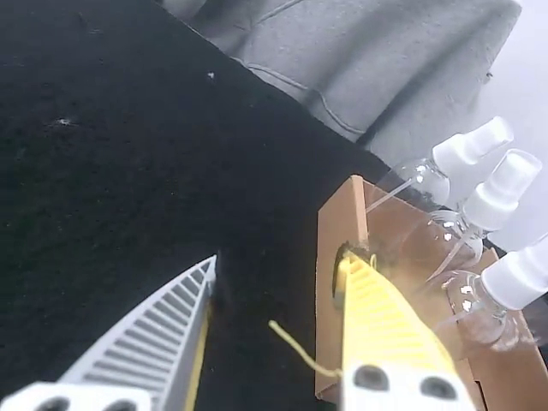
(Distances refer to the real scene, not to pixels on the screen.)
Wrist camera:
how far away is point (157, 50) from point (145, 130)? Straight-line distance, point (145, 130) to point (157, 50): 0.125 metres.
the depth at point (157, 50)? Measured from the camera, point (157, 50) is 0.386 metres away.
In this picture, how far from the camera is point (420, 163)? From the viewpoint of this photo, point (420, 163) is 0.268 metres away.
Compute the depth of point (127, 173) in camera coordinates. The scene depth at point (127, 173) is 0.266 metres.
